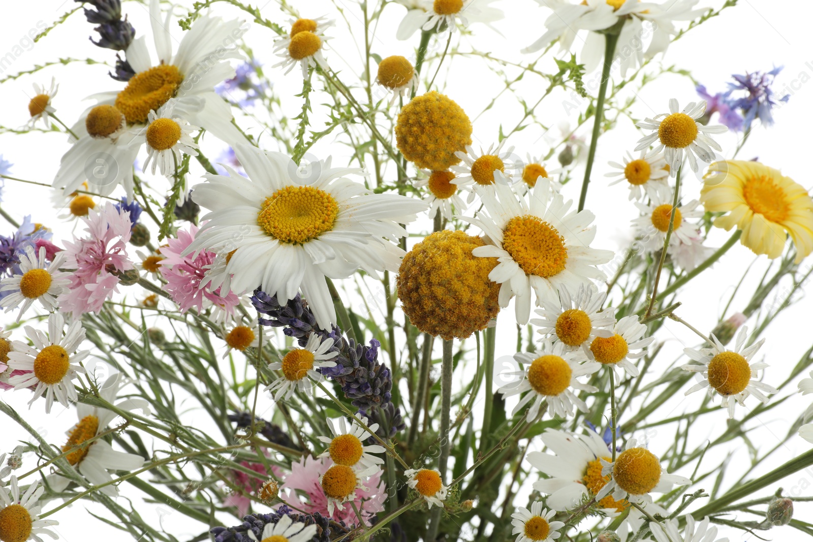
A grasp on the yellow craspedia ball seen at x=448, y=285 requires a jaw opening of about 1 in.
The range from the camera to the yellow daisy center seen at x=298, y=214 is 10 in.
The actual length of the white daisy seen at x=299, y=227 is close to 2 in.
